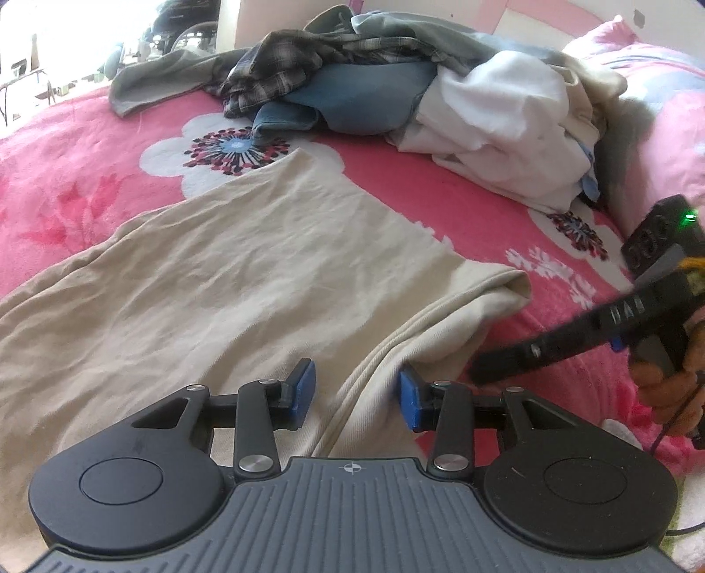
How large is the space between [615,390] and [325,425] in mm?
299

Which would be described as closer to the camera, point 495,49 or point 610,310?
point 610,310

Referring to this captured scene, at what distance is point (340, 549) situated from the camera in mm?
40

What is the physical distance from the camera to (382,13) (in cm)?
40.1

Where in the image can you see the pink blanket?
(66, 176)

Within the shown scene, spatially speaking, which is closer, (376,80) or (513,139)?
(513,139)

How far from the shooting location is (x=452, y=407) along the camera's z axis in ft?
0.285

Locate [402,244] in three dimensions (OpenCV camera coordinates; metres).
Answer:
(0.037, -0.034, 0.256)

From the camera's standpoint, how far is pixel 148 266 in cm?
18.9

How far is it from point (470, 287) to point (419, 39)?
41.0 cm

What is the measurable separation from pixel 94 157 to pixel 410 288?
408mm

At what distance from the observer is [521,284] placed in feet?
0.706

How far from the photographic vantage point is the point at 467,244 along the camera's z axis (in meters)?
0.311

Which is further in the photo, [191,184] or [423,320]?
[191,184]

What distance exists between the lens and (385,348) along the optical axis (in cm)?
16.6

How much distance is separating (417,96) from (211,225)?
0.343 meters

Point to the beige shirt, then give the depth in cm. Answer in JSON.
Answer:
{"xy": [243, 287], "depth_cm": 19.7}

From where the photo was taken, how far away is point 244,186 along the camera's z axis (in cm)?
25.2

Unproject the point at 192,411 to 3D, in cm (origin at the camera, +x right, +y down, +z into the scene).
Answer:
(-4.4, 3.3, 7.6)
